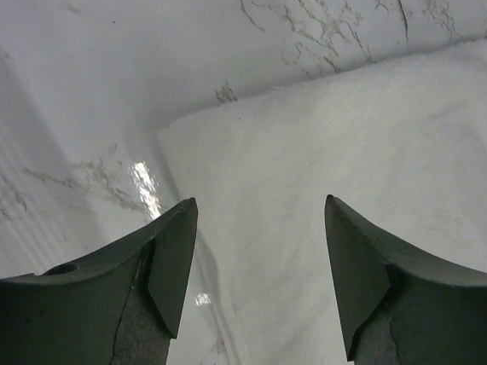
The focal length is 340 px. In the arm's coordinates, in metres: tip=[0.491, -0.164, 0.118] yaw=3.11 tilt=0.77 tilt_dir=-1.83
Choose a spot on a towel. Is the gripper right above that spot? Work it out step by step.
Towel: pixel (418, 139)
Spot straight below the gripper: (231, 168)
Offset right in the image ≈ 0.160 m
Offset up in the image ≈ 0.018 m
Image right, in the arm's axes = (cos(yaw), sin(yaw)) = (cos(3.11), sin(3.11)) = (-1.000, 0.032)
Image up, in the arm's axes = (-sin(yaw), cos(yaw)) = (-0.032, -1.000)
Move = offset right × image right + offset up × image up = 0.160 × (-1.000, 0.032) + 0.018 × (-0.032, -1.000) = (-0.161, -0.013) m
Goal = tip + move = (0.491, -0.164) + (-0.161, -0.013) = (0.330, -0.177) m
Distance to move = √((-0.161)² + (-0.013)²) = 0.162 m
Lined up (within 0.02 m)? 0.162 ≥ 0.02, so no
